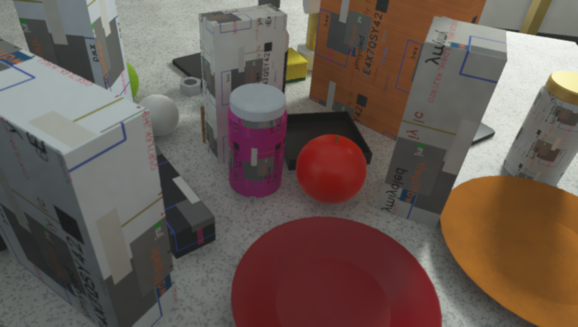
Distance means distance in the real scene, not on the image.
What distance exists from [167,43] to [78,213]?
647 mm

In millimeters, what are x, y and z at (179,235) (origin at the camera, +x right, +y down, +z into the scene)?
(-107, 70, 410)

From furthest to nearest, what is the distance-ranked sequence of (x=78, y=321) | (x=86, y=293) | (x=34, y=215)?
(x=78, y=321) > (x=86, y=293) > (x=34, y=215)

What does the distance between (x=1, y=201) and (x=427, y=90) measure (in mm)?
380

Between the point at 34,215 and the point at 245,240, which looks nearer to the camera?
the point at 34,215

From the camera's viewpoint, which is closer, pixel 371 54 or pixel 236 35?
pixel 236 35

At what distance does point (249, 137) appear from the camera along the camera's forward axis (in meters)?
0.45

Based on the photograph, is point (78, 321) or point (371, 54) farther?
point (371, 54)

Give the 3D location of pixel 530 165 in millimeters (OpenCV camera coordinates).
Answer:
(313, 2, 544)

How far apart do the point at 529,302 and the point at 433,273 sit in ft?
0.29

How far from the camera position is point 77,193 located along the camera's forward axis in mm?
239

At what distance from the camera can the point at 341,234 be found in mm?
451

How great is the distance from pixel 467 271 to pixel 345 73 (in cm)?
33.3

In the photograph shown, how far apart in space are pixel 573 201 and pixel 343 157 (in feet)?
1.00

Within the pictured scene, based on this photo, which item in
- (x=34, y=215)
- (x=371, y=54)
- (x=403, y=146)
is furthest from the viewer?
(x=371, y=54)

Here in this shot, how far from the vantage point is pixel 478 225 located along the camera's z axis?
19.38 inches

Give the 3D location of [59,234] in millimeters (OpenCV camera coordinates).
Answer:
(-160, 50, 292)

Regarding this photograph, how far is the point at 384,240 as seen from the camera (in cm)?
44.2

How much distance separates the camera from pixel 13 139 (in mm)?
249

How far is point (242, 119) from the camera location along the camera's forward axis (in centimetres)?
44.0

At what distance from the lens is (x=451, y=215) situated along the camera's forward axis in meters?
0.49

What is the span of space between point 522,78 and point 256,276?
0.70 metres

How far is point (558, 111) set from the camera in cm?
49.5
